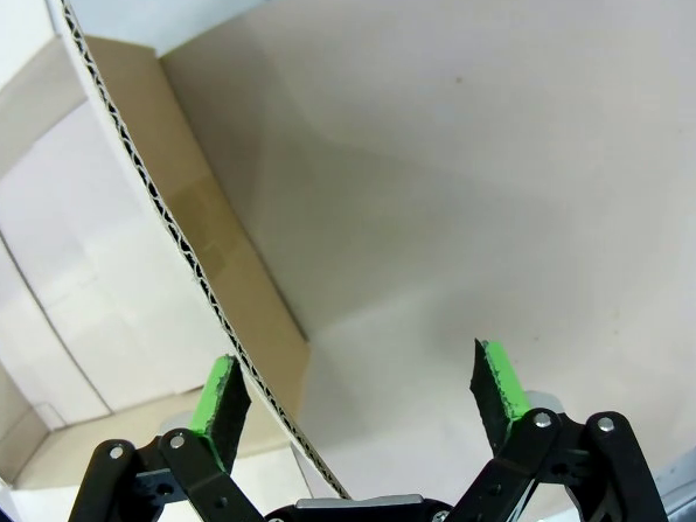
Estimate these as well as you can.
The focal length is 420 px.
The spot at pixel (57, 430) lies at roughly 38.1 cm from the camera.
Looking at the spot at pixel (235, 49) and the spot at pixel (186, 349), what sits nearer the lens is the spot at pixel (235, 49).
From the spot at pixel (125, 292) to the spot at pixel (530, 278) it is 32.0 cm.
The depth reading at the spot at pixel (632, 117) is 26.0 cm.
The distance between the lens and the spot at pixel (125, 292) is 31.3 cm.
